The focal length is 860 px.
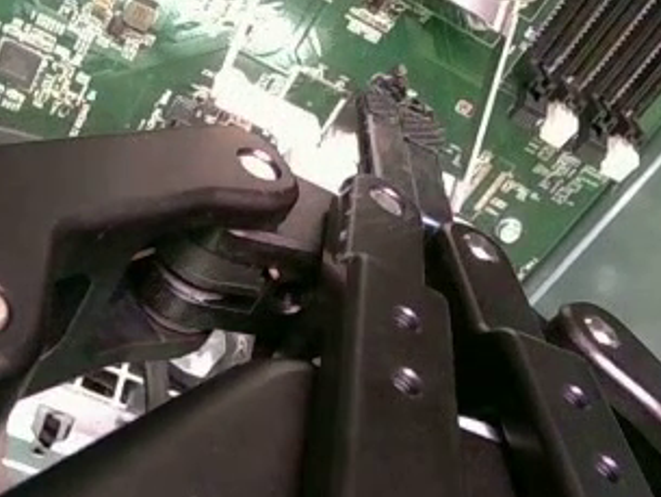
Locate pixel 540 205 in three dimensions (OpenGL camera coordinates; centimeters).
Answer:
(6.2, 1.3, -25.5)

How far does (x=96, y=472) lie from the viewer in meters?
0.067

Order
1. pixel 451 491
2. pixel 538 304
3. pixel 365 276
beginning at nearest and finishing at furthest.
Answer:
1. pixel 451 491
2. pixel 365 276
3. pixel 538 304

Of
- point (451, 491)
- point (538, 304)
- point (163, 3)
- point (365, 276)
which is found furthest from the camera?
point (538, 304)

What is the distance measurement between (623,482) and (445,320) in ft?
0.085

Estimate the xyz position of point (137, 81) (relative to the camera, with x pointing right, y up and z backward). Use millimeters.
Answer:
(-52, 45, -230)

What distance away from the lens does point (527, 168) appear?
247 millimetres

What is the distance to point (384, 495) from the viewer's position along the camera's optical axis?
70mm

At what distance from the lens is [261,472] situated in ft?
0.247

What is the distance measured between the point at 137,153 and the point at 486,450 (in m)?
0.053

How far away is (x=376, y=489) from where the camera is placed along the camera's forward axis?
0.229ft

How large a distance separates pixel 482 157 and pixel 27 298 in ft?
0.614

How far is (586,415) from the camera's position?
0.310 feet

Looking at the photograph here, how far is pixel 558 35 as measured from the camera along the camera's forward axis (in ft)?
0.721

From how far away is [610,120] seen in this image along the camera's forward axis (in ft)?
0.731

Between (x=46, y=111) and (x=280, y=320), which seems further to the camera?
(x=46, y=111)

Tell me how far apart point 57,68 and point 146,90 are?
2.4 cm

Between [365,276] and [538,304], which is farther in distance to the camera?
[538,304]

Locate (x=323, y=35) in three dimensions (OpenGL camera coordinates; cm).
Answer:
(-0.2, 5.6, -22.3)

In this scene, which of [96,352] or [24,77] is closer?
[96,352]

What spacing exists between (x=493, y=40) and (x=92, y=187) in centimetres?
15.6

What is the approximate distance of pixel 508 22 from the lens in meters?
0.206

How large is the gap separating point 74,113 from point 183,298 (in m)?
0.143
